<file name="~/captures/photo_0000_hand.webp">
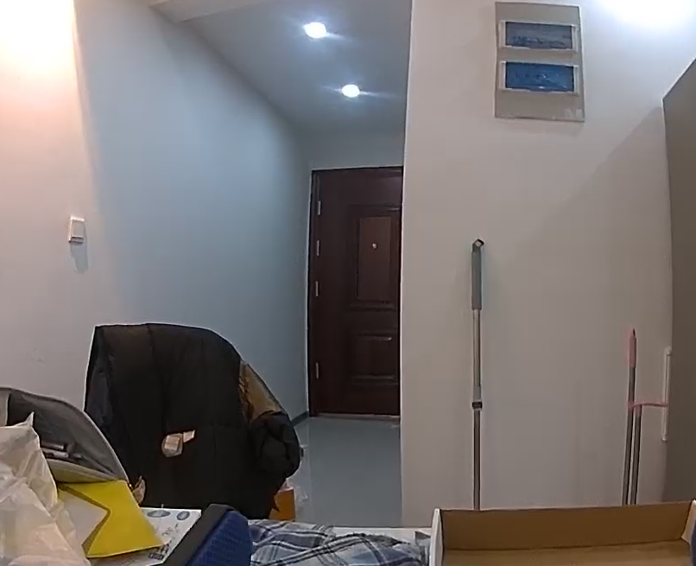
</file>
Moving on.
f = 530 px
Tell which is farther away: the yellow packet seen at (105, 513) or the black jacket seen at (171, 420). The black jacket
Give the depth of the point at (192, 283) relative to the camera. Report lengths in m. 2.86 metres
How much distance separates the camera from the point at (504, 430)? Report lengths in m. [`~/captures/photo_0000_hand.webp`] 1.69 metres
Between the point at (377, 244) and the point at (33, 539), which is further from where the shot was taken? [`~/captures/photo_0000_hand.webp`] The point at (377, 244)
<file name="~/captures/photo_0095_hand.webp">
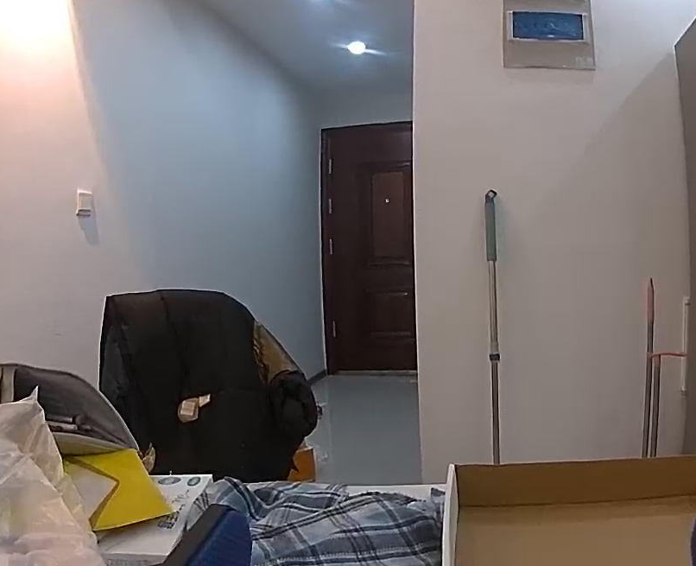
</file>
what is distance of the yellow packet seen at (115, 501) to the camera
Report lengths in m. 0.40 metres
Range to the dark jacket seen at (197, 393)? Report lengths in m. 1.46 metres
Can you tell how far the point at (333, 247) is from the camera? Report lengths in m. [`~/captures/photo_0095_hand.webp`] 4.68 metres
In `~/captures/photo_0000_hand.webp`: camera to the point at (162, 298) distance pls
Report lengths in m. 2.57 metres
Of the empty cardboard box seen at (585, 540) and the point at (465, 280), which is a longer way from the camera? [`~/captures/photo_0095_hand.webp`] The point at (465, 280)
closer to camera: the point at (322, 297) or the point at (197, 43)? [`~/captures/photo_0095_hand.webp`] The point at (197, 43)
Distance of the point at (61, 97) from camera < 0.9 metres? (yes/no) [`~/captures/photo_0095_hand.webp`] No
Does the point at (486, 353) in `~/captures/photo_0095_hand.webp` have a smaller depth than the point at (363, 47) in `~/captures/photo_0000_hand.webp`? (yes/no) Yes
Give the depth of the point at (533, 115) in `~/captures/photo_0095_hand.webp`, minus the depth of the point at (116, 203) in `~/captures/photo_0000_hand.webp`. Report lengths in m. -0.50 metres
